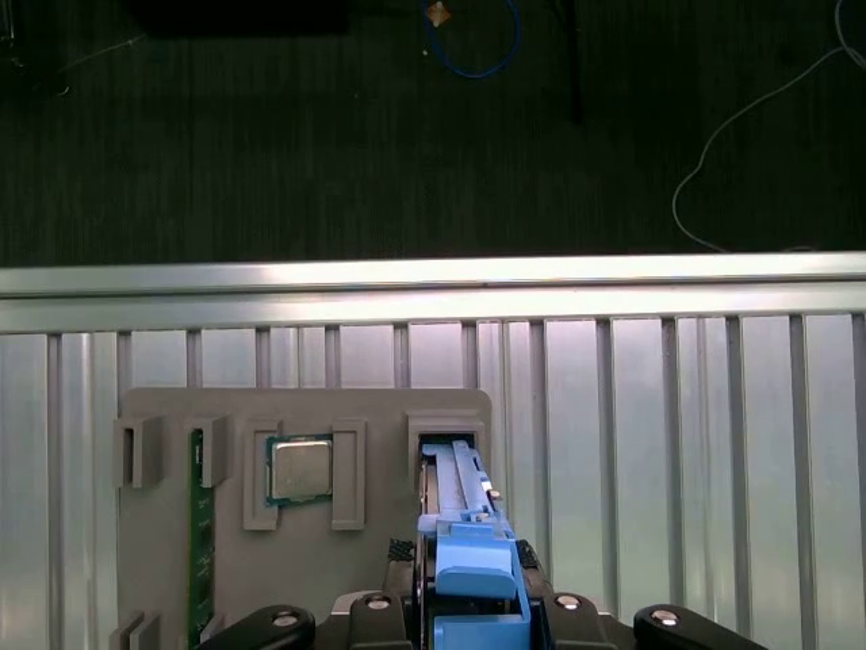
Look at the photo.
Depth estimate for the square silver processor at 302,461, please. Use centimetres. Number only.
28.8
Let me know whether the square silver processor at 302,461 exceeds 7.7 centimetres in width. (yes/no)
no
